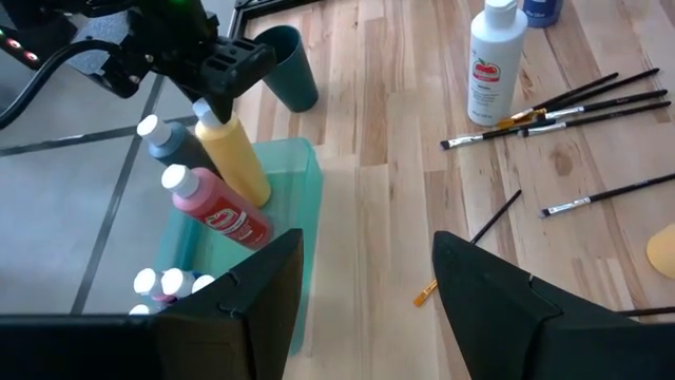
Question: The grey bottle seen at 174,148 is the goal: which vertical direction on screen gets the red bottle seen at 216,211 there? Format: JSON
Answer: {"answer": "up"}

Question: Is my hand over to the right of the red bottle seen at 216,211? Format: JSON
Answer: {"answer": true}

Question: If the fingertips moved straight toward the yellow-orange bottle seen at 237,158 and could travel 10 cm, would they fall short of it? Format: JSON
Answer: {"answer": true}

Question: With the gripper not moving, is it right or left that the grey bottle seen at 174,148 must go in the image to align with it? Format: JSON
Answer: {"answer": "right"}

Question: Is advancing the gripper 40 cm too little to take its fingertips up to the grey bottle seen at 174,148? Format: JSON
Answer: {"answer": false}

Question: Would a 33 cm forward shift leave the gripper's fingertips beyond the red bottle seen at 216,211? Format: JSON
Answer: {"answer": true}

